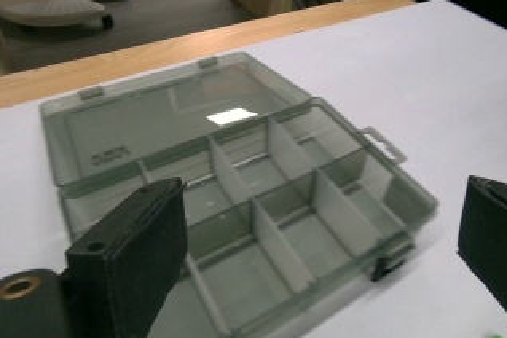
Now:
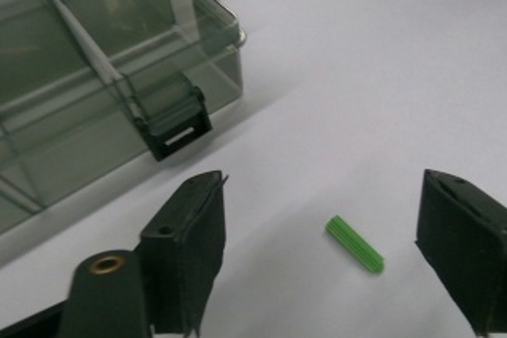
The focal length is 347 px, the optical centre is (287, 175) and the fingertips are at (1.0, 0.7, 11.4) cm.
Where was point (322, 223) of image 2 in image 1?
[486, 336]
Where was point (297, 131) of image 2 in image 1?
[454, 268]
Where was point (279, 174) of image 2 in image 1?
[450, 298]
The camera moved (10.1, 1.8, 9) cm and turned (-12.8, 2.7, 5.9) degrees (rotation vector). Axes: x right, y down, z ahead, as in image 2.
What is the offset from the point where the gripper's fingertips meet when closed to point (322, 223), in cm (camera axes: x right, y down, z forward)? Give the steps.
Match in image 1: (486, 336)
Lens distortion: small
With the camera's turn undone = (486, 336) rotated by (12.8, -2.7, -5.9) degrees = (463, 229)
Parallax in x = 463 - 322 = 141 px
Pixels from centre = 463 - 287 = 176 px
Depth = (focal length * move right - pixels from centre * move ahead) / parallax = (347 * 10.1 - 176 * 9) / 141 = (3504.7 - 1584) / 141 = 1920.7 / 141 = 13.6 cm
Right of the camera = (x - centre x) * depth / focal length = (322 - 287) * 13.6 / 347 = 1.4 cm
Down from the camera = (y - centre y) * depth / focal length = (223 - 175) * 13.6 / 347 = 1.9 cm
From the fingertips = (right, down, depth) - fingertips = (1.4, 1.9, 13.6) - (1.0, 0.7, 11.4) = (0.4, 1.2, 2.2) cm
Would closing now pinch that exact spot? no
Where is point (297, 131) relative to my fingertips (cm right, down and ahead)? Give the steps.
Match in image 1: (454, 268)
Lens distortion: small
With the camera's turn undone = (454, 268) rotated by (12.8, -2.7, -5.9) degrees = (434, 172)
Parallax in x = 434 - 297 = 137 px
Pixels from centre = 434 - 287 = 147 px
Depth = (focal length * move right - pixels from centre * move ahead) / parallax = (347 * 10.1 - 147 * 9) / 137 = (3504.7 - 1323) / 137 = 2181.7 / 137 = 15.9 cm
Right of the camera = (x - centre x) * depth / focal length = (297 - 287) * 15.9 / 347 = 0.5 cm
Down from the camera = (y - centre y) * depth / focal length = (131 - 175) * 15.9 / 347 = -2.0 cm
From the fingertips = (right, down, depth) - fingertips = (0.5, -2.0, 15.9) - (1.0, 0.7, 11.4) = (-0.5, -2.7, 4.5) cm
Would closing now pinch that exact spot? no
